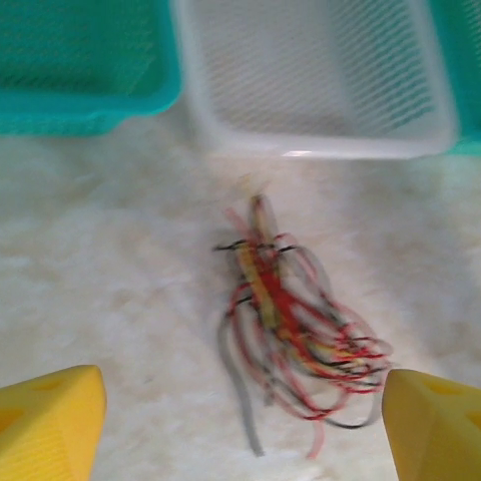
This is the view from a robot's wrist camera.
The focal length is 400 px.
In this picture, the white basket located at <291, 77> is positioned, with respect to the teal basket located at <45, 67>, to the right.
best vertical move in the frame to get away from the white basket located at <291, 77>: down
